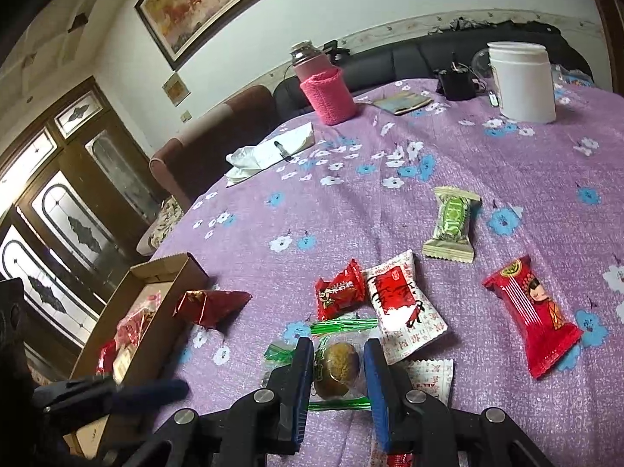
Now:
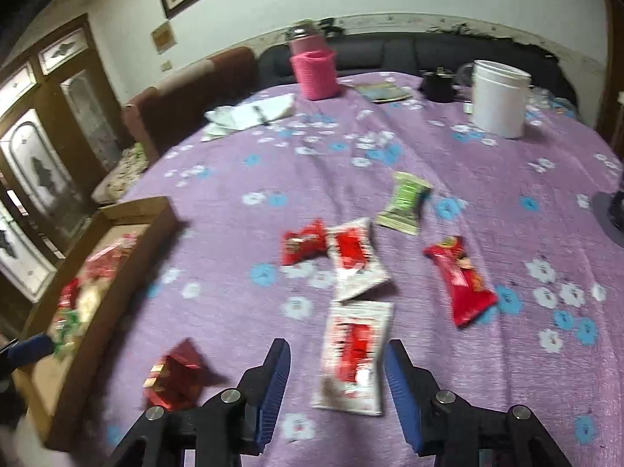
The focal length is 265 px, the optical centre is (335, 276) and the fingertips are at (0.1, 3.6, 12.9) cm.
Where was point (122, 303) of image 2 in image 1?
[153, 370]
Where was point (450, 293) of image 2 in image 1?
[523, 334]
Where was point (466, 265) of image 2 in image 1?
[540, 295]
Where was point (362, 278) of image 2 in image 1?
[414, 333]
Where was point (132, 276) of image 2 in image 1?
[161, 341]
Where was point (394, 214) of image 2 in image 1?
[443, 241]
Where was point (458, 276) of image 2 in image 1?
[532, 311]
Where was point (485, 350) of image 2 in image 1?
[570, 402]
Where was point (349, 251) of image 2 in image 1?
[394, 298]
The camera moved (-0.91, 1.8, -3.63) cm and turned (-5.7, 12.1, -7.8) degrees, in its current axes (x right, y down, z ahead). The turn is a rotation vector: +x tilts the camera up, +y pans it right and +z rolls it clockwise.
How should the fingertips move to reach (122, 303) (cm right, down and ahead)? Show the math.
Match in image 1: (153, 370)
Lens distortion: too large to triangulate
Depth: about 19.5 cm
Right of the camera: about -20.8 cm
Down from the camera: about 2.6 cm
From the fingertips = (right, down, depth) - fingertips = (-20.8, 2.6, 19.5) - (0.1, 3.6, 12.9) = (-20.9, -1.0, 6.6) cm
Between the fingers? no
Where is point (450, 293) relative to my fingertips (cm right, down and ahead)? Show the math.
Match in image 1: (523, 334)
Lens distortion: too large to triangulate
Depth: about 16.1 cm
Right of the camera: about 7.5 cm
Down from the camera: about 1.1 cm
From the fingertips = (right, down, depth) - fingertips = (7.5, 1.1, 16.1) - (0.1, 3.6, 12.9) = (7.4, -2.5, 3.2) cm
Between the fingers? no
